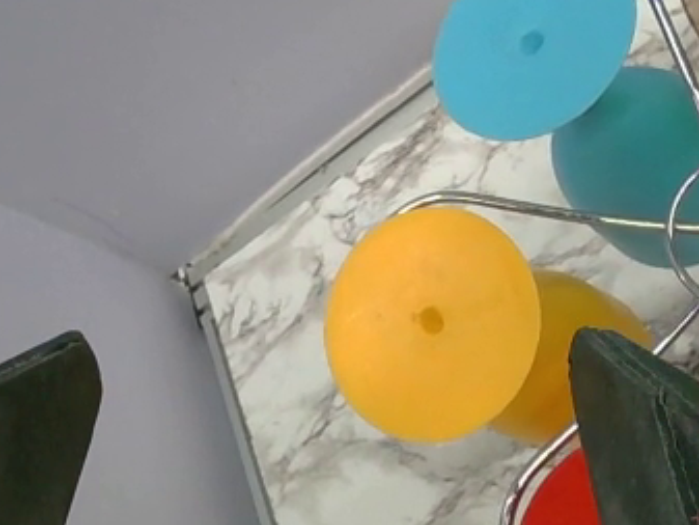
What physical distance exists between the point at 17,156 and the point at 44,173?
0.030 m

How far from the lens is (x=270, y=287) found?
76.1cm

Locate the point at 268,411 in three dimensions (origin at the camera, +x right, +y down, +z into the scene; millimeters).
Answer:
(-70, 130, 712)

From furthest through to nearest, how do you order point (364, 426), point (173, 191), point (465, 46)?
point (173, 191) > point (364, 426) > point (465, 46)

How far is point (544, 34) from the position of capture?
272 millimetres

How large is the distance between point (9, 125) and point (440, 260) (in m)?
0.503

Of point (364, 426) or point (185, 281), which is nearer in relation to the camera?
point (364, 426)

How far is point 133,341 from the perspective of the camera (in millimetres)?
740

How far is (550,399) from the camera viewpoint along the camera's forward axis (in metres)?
0.314

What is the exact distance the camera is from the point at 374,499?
62.9cm

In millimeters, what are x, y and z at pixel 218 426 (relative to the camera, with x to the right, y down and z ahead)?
(-122, 153, 766)

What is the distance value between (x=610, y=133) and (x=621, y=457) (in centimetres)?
22.1

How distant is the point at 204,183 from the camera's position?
0.778 m

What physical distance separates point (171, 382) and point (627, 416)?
665 millimetres

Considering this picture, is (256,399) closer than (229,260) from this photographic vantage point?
Yes

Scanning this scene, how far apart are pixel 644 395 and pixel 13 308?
0.611m

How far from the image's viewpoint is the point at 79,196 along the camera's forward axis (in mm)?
735

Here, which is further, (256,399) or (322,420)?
(256,399)

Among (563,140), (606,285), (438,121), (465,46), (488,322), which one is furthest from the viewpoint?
(438,121)

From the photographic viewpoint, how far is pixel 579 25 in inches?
10.37

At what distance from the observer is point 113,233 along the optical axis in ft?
2.585

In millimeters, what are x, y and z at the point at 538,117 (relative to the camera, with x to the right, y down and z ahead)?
(62, -48, 264)

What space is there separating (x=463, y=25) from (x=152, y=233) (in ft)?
1.881
